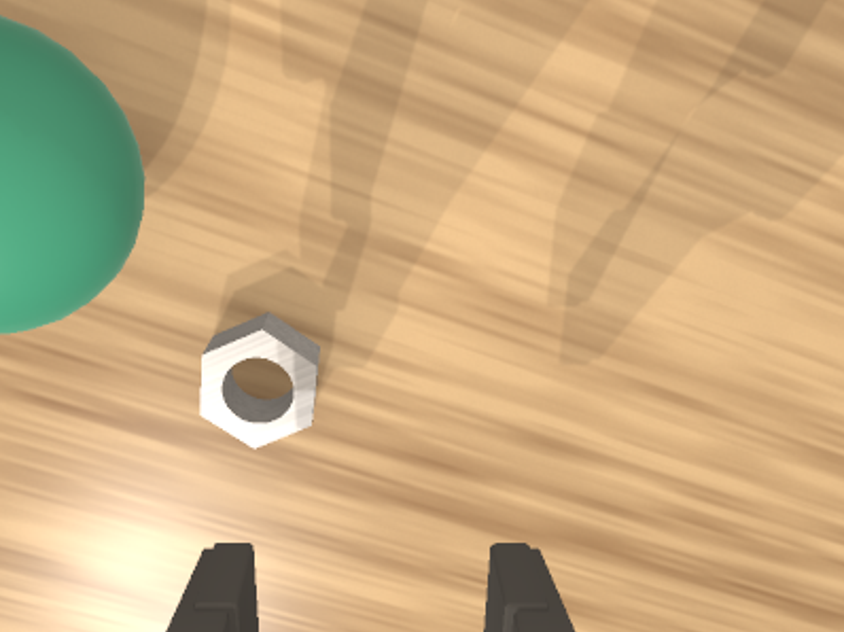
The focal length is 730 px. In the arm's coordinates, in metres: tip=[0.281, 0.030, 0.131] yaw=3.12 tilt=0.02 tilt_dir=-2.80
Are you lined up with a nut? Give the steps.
Nut: at (247, 408)
Going straight down, the gripper lands at: (368, 465)
Gap right in the image ≈ -0.029 m
Gap up in the image ≈ 0.020 m
Image right, in the arm's axes = (cos(yaw), sin(yaw)) = (cos(3.12), sin(3.12)) = (-1.000, 0.022)
Image up, in the arm's axes = (-sin(yaw), cos(yaw)) = (-0.022, -1.000)
Move = gap right × image right + gap up × image up = -0.029 × (-1.000, 0.022) + 0.020 × (-0.022, -1.000) = (0.029, -0.021) m
New position = tip + move = (0.281, 0.030) + (0.029, -0.021) = (0.310, 0.009) m
Distance to move = √(0.029² + (-0.021)²) = 0.036 m
Lined up (within 0.02 m)? 0.036 ≥ 0.02, so no
